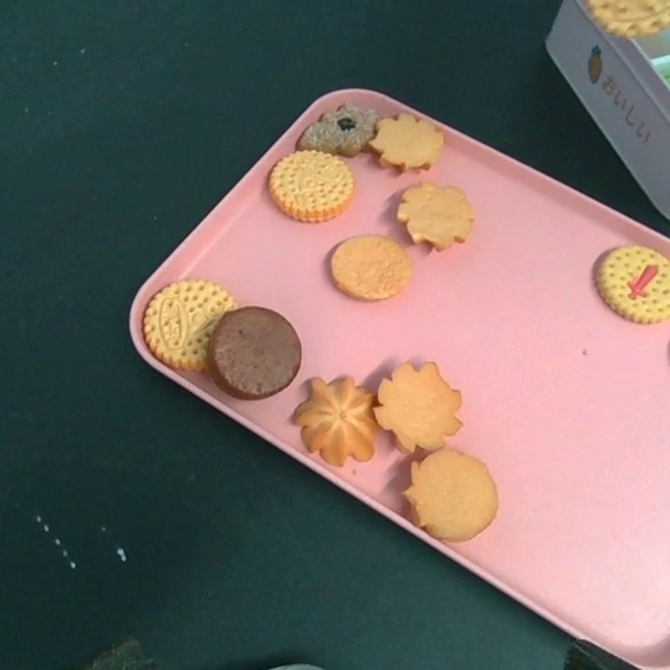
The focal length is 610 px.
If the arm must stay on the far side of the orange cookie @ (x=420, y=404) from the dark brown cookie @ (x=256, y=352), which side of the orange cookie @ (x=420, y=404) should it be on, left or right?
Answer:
right
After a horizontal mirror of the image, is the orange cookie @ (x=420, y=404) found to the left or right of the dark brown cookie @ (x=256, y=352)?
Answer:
left
